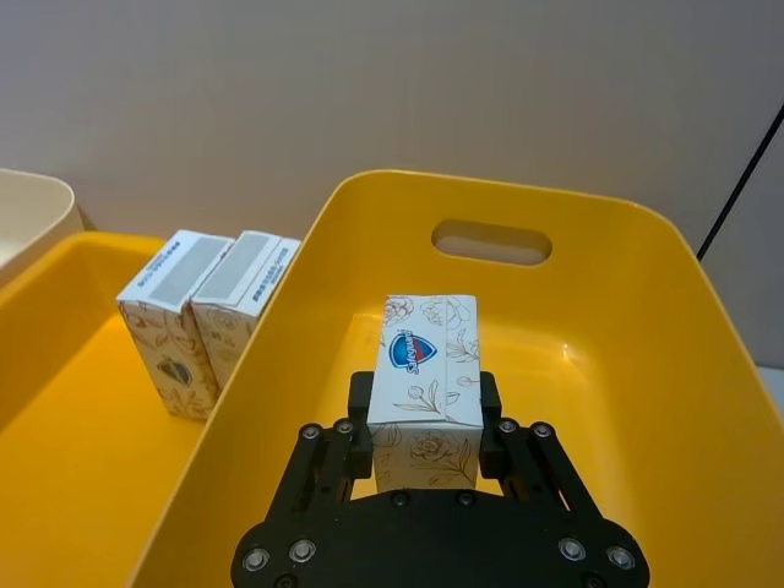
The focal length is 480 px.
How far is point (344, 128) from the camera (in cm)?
29.4
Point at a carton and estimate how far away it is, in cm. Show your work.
Location: (425, 398)
Edges: (371, 394), (479, 389)
Apparent span = √((479 − 371)² + (394 − 389)²) = 108 px
True span ≈ 3.4 cm
Depth = focal length × true span / apparent span = 480 × 3.4 / 108 = 15.1 cm
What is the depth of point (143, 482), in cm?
26.5
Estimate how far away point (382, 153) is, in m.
0.301
